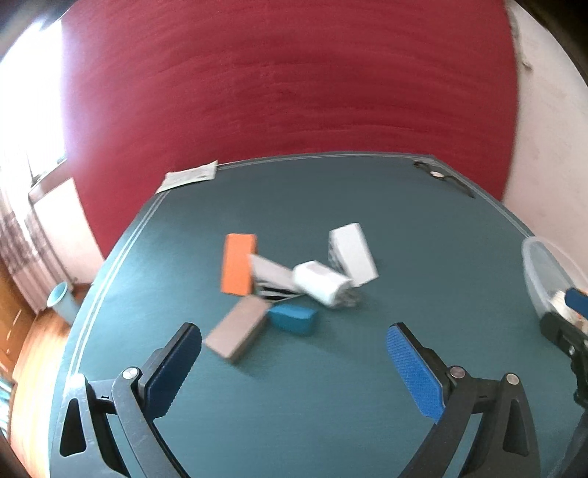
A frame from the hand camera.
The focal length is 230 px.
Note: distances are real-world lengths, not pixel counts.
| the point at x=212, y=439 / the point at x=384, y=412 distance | 5 inches |
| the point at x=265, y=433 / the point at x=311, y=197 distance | 13 inches |
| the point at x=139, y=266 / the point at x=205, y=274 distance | 4 inches |
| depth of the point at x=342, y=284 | 7 inches |
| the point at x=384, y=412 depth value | 5 inches |
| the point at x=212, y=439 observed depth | 4 inches |
